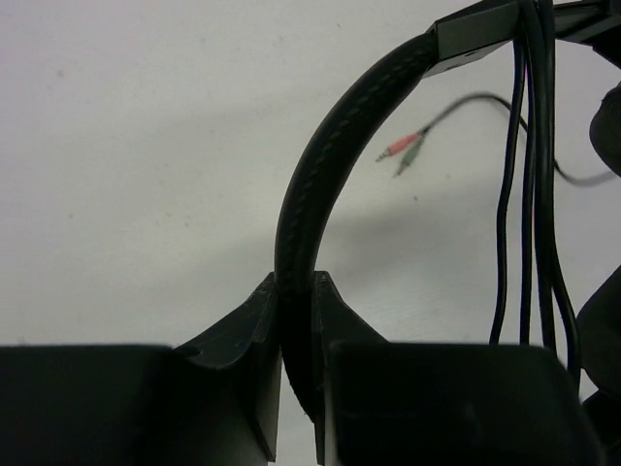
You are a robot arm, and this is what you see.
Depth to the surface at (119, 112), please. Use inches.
About 13.7 inches.
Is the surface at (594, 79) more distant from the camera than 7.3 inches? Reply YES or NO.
YES.
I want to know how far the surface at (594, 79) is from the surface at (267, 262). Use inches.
About 15.5 inches.
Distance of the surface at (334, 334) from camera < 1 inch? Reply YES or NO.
NO.
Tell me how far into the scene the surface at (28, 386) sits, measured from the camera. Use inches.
About 1.3 inches.
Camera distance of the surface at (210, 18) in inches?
About 14.3 inches.
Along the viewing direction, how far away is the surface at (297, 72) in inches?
About 14.5 inches.
